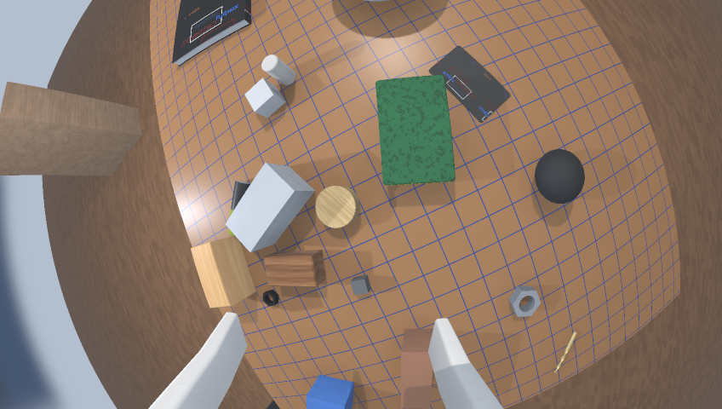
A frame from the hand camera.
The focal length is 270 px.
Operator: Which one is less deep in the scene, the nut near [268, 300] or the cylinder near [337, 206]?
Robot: cylinder
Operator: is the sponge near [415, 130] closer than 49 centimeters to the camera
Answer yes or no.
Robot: yes
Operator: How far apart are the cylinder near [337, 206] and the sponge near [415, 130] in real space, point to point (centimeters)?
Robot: 11.2
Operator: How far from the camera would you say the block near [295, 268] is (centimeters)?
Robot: 28.9
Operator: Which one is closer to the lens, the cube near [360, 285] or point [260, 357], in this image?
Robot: cube near [360, 285]
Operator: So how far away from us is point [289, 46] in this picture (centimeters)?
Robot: 31.3
